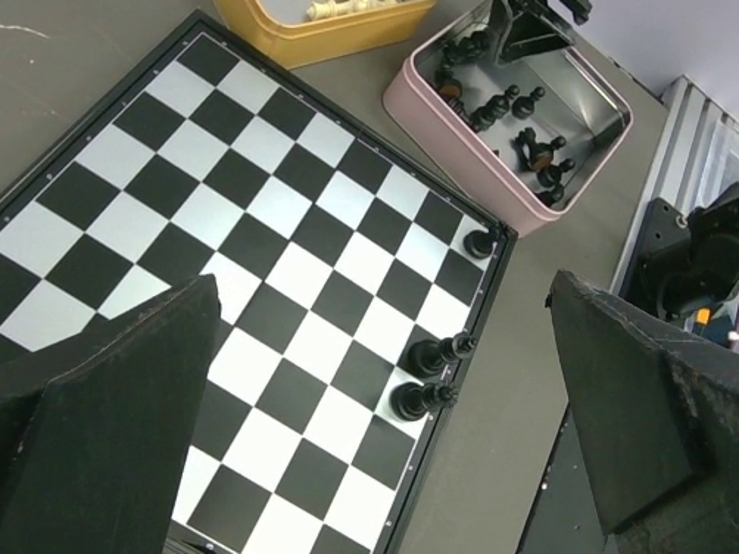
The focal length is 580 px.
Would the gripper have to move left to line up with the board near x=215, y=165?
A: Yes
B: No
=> A: Yes
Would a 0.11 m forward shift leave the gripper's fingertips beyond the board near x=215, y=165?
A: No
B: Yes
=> A: No
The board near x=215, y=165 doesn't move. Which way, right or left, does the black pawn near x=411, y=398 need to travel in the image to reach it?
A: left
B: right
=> A: left
